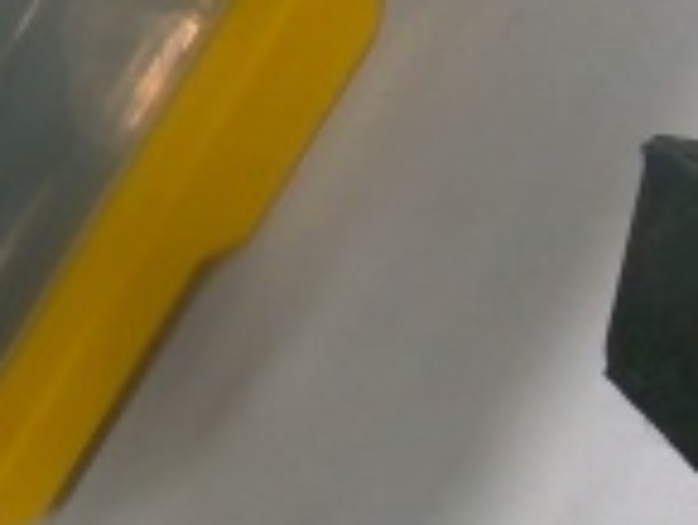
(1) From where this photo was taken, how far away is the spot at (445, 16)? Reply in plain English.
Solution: From the viewpoint of this photo, the spot at (445, 16) is 20.2 cm away.
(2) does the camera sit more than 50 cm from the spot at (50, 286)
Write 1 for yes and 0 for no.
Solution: 0
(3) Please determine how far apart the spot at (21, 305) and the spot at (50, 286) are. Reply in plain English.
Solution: The real-world distance between the spot at (21, 305) and the spot at (50, 286) is approximately 0.6 cm.
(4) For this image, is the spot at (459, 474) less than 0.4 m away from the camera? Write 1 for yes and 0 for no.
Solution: 1
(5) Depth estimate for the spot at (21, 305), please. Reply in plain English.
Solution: Looking through the camera, the spot at (21, 305) is about 18.5 cm away.
